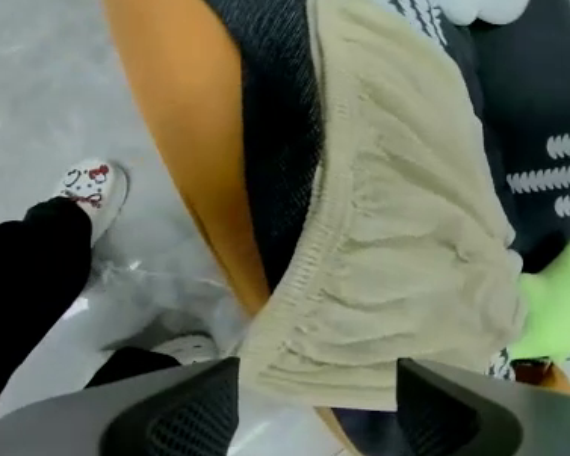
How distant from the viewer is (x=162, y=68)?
13.2 centimetres

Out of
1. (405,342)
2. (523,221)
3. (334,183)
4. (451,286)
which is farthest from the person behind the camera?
(523,221)

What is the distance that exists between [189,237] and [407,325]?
16.16 inches

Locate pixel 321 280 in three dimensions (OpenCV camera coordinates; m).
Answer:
(0.019, 0.027, 0.116)

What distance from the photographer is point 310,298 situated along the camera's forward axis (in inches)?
4.59

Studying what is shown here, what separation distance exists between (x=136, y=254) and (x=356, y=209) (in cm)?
42.9

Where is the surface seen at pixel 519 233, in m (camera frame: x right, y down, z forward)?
(0.544, -0.002, 0.373)

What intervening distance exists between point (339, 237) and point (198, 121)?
0.356 feet

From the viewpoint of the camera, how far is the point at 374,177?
0.132 metres

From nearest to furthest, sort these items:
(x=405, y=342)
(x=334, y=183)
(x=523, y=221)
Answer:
(x=334, y=183), (x=405, y=342), (x=523, y=221)

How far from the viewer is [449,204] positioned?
0.156 meters

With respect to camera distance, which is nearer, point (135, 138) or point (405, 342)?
point (405, 342)

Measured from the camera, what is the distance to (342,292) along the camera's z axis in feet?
0.398

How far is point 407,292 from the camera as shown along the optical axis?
138 millimetres

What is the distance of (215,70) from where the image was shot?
0.390 ft

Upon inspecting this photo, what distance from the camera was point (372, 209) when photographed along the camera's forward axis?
0.126 metres

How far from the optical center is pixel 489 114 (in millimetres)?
345

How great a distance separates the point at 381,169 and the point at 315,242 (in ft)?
0.230

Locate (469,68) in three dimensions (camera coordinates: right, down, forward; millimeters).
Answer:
(328, -312, 301)

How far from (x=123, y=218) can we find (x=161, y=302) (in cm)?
17.6

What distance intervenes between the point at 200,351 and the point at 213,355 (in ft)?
0.103

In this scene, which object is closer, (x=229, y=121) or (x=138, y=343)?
(x=229, y=121)
